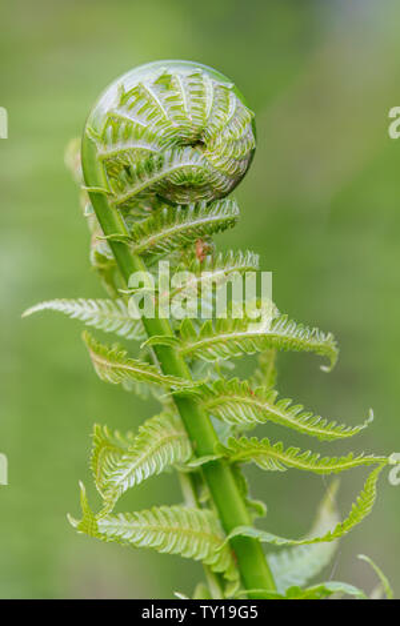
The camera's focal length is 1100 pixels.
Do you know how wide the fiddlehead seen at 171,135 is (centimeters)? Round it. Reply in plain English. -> The physical width of the fiddlehead seen at 171,135 comes out to 4 cm.
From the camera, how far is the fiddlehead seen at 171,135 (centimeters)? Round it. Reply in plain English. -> The fiddlehead seen at 171,135 sits 24 cm from the camera.
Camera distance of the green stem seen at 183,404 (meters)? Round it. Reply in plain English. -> The z-distance from the camera to the green stem seen at 183,404 is 0.25 m.
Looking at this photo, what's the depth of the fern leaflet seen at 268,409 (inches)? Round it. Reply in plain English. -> The range from the camera to the fern leaflet seen at 268,409 is 10 in.
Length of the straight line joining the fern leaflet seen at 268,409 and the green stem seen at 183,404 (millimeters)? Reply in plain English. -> Straight-line distance, the fern leaflet seen at 268,409 to the green stem seen at 183,404: 20 mm.
